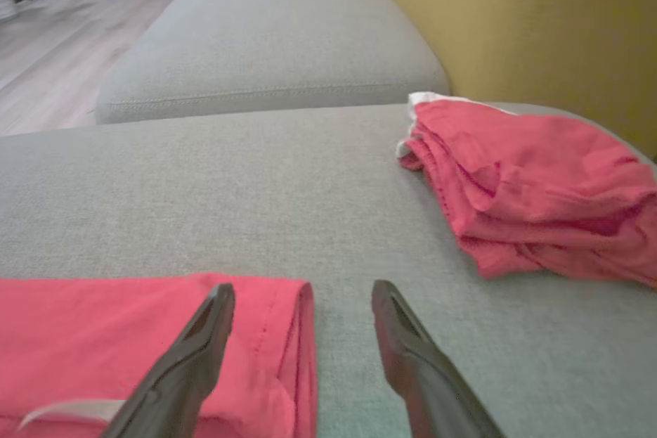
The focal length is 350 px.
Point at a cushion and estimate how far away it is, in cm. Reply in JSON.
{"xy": [252, 46], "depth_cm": 52.5}
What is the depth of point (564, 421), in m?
0.149
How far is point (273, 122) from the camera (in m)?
0.336
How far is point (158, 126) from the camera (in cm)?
34.8
